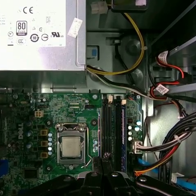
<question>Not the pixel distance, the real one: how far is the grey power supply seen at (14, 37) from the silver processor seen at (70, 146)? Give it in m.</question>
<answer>It comes to 0.186 metres.</answer>
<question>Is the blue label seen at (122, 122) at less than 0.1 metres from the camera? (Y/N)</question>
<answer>N</answer>
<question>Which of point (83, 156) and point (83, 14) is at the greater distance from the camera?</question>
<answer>Looks like point (83, 156).</answer>
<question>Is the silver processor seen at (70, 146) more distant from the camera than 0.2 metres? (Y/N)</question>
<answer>Y</answer>
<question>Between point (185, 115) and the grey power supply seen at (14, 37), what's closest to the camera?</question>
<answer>The grey power supply seen at (14, 37) is closer to the camera.</answer>
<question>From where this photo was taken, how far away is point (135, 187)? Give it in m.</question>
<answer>It's 0.100 metres away.</answer>
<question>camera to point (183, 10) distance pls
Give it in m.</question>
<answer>I'd estimate 0.207 metres.</answer>
